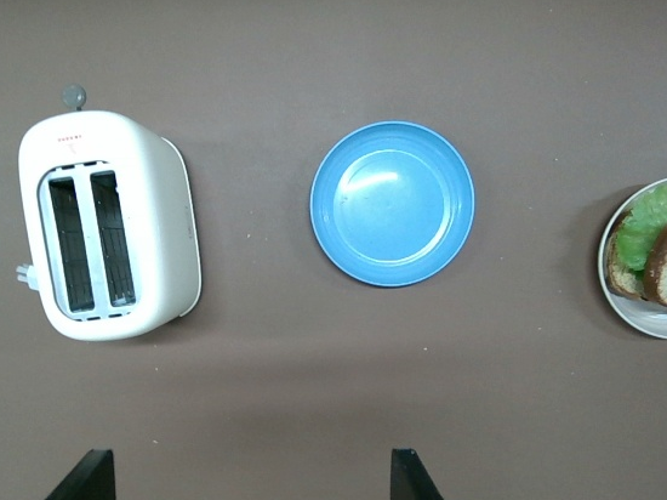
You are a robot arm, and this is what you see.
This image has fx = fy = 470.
Teleop check: in the wrist view, should I jog up or down to line up with the toaster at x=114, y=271, and how far?
=> 4.6 centimeters up.
Is the toaster to the gripper's left or to its right?
=> Left.
how far in front of the tool tip is the toaster, along the approach
=> ~30.5 centimeters.
